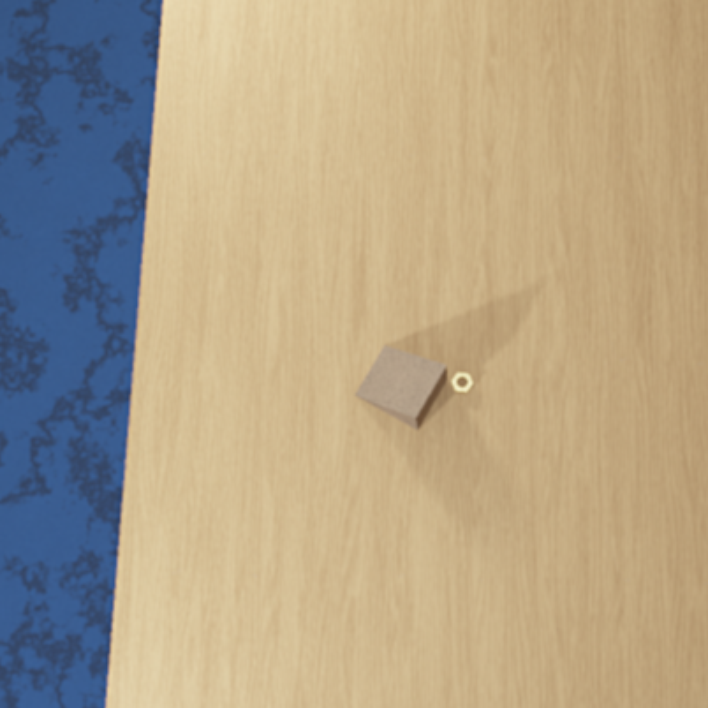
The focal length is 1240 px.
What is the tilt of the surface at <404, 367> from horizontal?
41°
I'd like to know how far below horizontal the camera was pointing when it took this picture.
75°
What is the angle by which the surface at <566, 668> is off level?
0°
